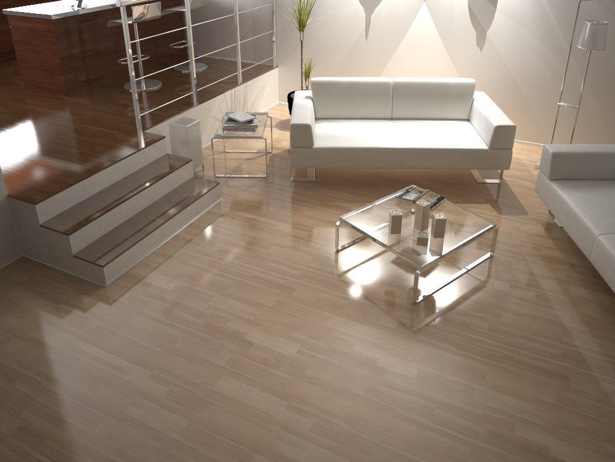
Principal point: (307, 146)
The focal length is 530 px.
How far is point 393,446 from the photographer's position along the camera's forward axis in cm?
223

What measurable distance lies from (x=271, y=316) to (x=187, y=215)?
1.19m

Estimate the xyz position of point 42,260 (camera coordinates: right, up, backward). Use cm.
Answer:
(-172, -74, -342)

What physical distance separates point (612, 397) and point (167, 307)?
7.60 ft

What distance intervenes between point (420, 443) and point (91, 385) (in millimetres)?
1544

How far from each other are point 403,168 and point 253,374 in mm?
2182

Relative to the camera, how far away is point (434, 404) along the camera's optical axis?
2419 mm

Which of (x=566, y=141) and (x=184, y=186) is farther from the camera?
(x=566, y=141)

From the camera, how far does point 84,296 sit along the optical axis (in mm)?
3109

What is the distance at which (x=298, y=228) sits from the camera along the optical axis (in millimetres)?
3794

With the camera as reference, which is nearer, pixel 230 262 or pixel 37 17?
pixel 230 262

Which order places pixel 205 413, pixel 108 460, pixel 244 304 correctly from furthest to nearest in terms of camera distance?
1. pixel 244 304
2. pixel 205 413
3. pixel 108 460

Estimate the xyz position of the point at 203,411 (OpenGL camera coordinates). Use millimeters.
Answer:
(-473, -1199, -2387)

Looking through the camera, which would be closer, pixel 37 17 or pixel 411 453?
pixel 411 453

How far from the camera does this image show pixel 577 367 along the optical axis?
2.61 metres

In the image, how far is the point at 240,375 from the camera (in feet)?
8.44

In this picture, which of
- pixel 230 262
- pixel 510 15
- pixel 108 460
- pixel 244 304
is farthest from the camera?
pixel 510 15

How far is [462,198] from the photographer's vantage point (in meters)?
4.19

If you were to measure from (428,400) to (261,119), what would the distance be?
2848mm

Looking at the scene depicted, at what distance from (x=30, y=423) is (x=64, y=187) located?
149 centimetres

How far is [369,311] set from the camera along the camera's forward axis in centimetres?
299

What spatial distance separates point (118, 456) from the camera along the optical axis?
86.0 inches

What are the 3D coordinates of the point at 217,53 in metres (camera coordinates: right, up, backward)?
(-1.12, 1.15, -6.53)
